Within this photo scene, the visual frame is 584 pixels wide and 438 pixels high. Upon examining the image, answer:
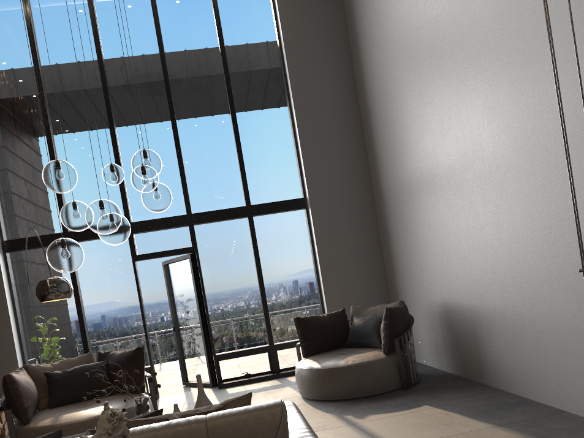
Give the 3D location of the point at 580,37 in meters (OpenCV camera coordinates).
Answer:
(1.76, -1.10, 3.51)

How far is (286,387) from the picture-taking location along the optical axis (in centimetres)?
662

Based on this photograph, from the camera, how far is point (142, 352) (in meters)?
5.66

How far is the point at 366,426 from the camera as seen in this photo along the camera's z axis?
4.31 metres

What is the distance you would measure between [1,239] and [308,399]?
15.7 ft

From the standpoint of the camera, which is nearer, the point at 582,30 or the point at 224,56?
the point at 582,30

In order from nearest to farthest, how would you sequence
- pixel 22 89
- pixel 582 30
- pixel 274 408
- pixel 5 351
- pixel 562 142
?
pixel 274 408, pixel 582 30, pixel 562 142, pixel 5 351, pixel 22 89

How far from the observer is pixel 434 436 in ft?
12.4

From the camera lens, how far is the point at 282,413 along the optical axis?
2.08 m

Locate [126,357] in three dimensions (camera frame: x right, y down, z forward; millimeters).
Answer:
(-1802, 1497, 5672)

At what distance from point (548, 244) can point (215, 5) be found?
610 centimetres

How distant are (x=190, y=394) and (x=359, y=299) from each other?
109 inches

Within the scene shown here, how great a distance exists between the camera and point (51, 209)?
760cm

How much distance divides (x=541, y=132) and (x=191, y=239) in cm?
500

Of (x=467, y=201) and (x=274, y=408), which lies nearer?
(x=274, y=408)

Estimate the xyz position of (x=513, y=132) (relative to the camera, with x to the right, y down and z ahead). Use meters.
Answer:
(1.71, -0.65, 4.30)

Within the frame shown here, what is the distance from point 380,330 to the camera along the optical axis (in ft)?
19.6

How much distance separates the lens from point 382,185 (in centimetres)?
752

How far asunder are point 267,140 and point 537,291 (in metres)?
4.90

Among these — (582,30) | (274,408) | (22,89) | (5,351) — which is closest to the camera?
(274,408)

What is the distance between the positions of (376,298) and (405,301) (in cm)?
68

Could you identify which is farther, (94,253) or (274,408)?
(94,253)

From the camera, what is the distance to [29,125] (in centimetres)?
773
